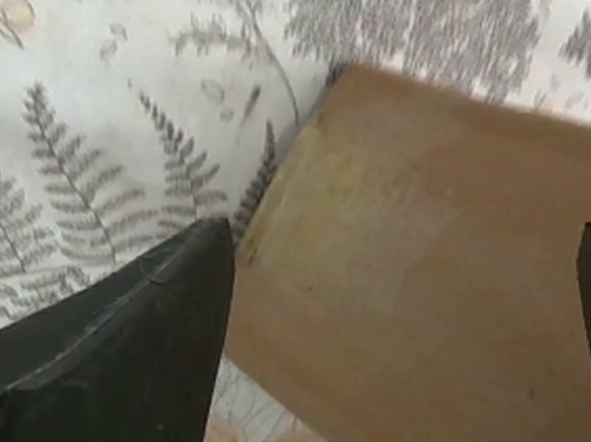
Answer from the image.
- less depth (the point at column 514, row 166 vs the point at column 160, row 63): The point at column 514, row 166
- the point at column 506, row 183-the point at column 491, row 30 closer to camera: The point at column 506, row 183
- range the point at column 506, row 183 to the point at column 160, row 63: 10 cm
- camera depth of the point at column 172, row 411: 12 cm
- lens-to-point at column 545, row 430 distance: 17 cm
